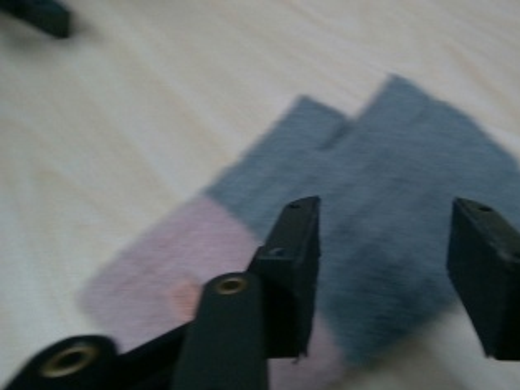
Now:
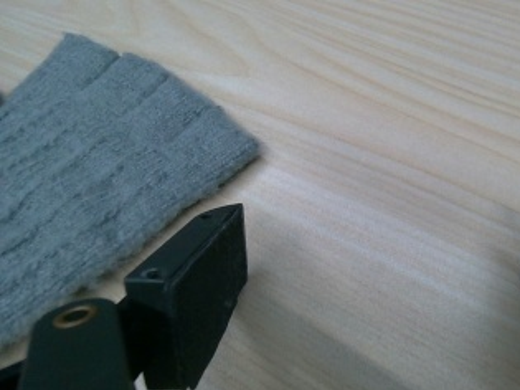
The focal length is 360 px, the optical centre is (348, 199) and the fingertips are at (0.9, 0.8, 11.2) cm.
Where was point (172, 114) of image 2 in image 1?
[491, 169]
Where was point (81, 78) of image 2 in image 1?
[409, 118]
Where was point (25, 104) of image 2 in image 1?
[368, 135]
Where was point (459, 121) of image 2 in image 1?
out of view
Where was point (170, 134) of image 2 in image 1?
[493, 188]
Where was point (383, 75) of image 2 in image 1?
out of view
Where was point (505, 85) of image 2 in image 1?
out of view
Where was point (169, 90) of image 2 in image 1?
[482, 144]
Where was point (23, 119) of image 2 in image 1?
[372, 149]
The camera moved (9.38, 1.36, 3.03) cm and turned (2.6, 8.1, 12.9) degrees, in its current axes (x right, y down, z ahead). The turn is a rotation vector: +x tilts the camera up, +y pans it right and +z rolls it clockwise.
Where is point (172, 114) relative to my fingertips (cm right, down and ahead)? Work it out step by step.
Same point in image 1: (491, 169)
Lens distortion: small
Without the rotation = (491, 169) rotated by (-2.6, -8.1, -12.9) degrees = (427, 162)
Parallax in x = 427 - 172 = 255 px
Pixels from centre = 427 - 348 = 79 px
Depth = (focal length * move right - pixels from centre * move ahead) / parallax = (360 * 9.38 - 79 * 3.03) / 255 = (3376.8 - 239.37) / 255 = 3137.43 / 255 = 12.3 cm
Right of the camera = (x - centre x) * depth / focal length = (172 - 348) * 12.3 / 360 = -6.0 cm
Down from the camera = (y - centre y) * depth / focal length = (114 - 199) * 12.3 / 360 = -2.9 cm
Offset = (right, down, depth) - fingertips = (-6.0, -2.9, 12.3) - (0.9, 0.8, 11.2) = (-6.9, -3.7, 1.1) cm
Between the fingers? no
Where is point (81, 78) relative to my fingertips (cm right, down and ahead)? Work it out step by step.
Same point in image 1: (409, 118)
Lens distortion: small
Without the rotation = (409, 118) rotated by (-2.6, -8.1, -12.9) degrees = (340, 130)
Parallax in x = 340 - 81 = 259 px
Pixels from centre = 340 - 348 = -8 px
Depth = (focal length * move right - pixels from centre * move ahead) / parallax = (360 * 9.38 - (-8) * 3.03) / 259 = (3376.8 - (-24.24)) / 259 = 3401.04 / 259 = 13.1 cm
Right of the camera = (x - centre x) * depth / focal length = (81 - 348) * 13.1 / 360 = -9.7 cm
Down from the camera = (y - centre y) * depth / focal length = (78 - 199) * 13.1 / 360 = -4.4 cm
Offset = (right, down, depth) - fingertips = (-9.7, -4.4, 13.1) - (0.9, 0.8, 11.2) = (-10.6, -5.2, 1.9) cm
Between the fingers? no
